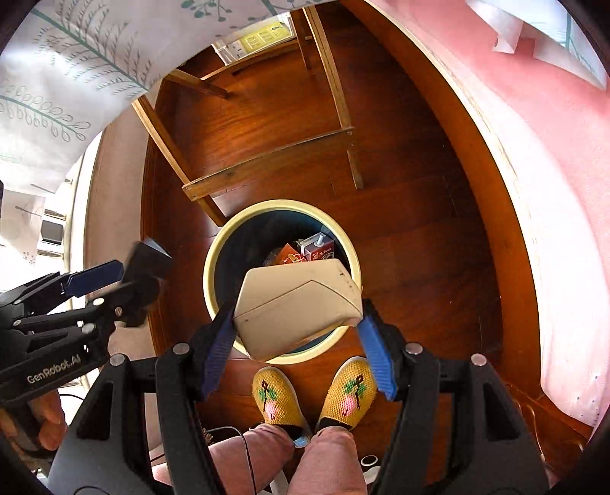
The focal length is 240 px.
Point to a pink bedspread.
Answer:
[552,190]

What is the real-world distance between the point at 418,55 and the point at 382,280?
1.812ft

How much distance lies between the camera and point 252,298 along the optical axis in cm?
10.3

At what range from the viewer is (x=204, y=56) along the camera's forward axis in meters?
0.900

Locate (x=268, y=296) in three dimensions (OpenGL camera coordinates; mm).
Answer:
(-14, -26, -103)

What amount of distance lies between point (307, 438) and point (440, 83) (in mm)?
878

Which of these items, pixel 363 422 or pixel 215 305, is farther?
pixel 363 422

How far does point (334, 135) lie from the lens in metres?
0.417

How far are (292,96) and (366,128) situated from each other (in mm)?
289

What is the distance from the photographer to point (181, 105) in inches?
33.34

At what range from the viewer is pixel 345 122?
409 millimetres

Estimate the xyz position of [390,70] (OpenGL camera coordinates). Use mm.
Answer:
(320, 591, -623)

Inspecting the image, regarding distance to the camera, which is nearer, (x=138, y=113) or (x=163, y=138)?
(x=138, y=113)

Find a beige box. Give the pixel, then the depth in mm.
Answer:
(300, 300), 101 mm

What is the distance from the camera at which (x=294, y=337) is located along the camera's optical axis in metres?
0.092

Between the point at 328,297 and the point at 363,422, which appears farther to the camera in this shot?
the point at 363,422

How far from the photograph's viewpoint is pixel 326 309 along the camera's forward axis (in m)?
0.098

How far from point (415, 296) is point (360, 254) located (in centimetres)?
17.4

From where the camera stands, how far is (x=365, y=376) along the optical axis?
46.2 centimetres
